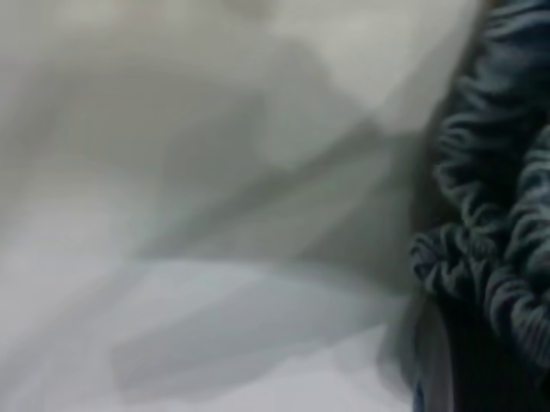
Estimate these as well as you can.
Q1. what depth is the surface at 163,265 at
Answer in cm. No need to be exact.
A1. 10 cm or so.

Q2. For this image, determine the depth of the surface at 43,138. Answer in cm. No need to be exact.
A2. Estimated at 7 cm.

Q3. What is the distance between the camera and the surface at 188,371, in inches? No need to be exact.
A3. Looks like 5 in.

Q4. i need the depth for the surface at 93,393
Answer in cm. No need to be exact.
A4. Its depth is about 11 cm.

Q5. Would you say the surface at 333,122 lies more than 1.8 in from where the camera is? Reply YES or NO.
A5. YES

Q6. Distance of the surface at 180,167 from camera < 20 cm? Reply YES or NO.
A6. YES

